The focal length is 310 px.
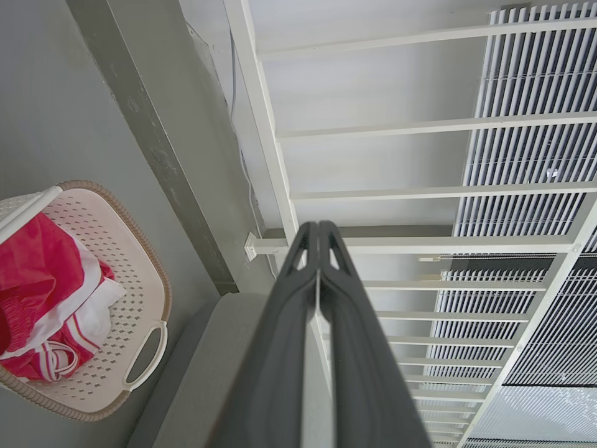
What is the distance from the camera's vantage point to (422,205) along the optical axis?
1.047 metres

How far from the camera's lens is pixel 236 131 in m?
0.945

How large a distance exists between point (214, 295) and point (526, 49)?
1003mm

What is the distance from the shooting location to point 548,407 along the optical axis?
1561 millimetres

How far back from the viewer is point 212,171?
2.604ft

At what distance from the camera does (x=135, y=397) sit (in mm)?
603

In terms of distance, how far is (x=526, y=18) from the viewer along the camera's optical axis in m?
0.597

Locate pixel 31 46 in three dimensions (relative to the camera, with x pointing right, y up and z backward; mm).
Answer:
(-394, 262, -423)

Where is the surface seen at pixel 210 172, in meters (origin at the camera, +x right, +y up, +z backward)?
(-0.229, 0.136, -0.787)

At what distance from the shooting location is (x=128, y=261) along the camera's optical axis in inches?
19.17

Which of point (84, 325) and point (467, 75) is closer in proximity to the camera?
point (84, 325)

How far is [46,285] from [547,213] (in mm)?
1134

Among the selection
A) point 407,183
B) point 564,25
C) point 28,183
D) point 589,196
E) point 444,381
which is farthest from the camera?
point 444,381

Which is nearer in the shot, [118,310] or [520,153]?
[118,310]

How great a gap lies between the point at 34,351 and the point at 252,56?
611 mm

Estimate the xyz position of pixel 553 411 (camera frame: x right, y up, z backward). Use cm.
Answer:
(140.8, -104.0, -158.4)

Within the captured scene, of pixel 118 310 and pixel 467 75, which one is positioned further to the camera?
pixel 467 75

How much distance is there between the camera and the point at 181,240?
77.6 centimetres

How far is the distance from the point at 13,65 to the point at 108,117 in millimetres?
167

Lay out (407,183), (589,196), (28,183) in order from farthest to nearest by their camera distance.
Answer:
(407,183) > (589,196) > (28,183)

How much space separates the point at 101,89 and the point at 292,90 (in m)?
0.512

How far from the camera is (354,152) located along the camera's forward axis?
99.3cm

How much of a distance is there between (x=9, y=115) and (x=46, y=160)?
0.076 metres
